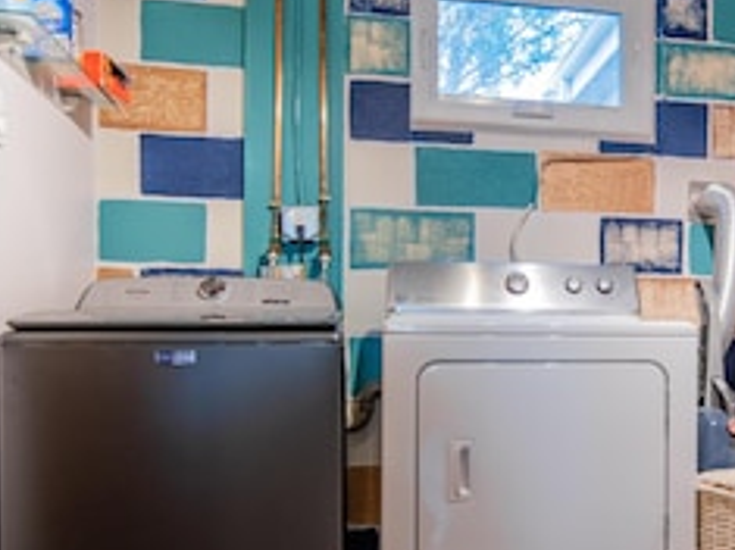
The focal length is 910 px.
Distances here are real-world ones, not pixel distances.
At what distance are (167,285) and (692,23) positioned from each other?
1932mm

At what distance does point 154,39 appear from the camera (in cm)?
307

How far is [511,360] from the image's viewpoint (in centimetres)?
221

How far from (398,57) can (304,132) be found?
1.27 ft

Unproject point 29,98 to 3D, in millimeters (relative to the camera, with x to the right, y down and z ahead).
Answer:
(-753, -406, 2402)

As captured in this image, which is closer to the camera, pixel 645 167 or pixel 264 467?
pixel 264 467

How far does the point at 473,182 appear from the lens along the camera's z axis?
3.00 meters

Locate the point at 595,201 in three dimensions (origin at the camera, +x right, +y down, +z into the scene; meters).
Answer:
(0.77, -0.25, 3.00)

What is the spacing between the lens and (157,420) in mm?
2133

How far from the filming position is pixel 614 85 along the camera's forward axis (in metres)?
3.03

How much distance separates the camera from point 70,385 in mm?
2133

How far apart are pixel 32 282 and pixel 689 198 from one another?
6.51 ft

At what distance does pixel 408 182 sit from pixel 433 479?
3.73 ft

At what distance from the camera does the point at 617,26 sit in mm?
3054

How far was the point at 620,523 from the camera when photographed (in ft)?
7.15

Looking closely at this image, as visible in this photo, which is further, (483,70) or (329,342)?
(483,70)

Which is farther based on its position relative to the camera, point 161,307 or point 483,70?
point 483,70

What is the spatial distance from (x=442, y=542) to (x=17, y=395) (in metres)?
0.97

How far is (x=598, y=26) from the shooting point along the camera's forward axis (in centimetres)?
306

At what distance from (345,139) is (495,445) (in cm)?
124

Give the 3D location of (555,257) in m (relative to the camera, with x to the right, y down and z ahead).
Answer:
(0.63, -0.06, 2.99)
